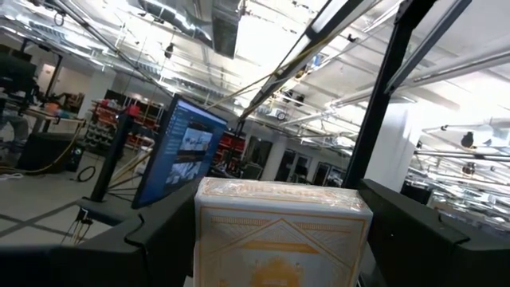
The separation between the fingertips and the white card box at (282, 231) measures 22 millimetres.
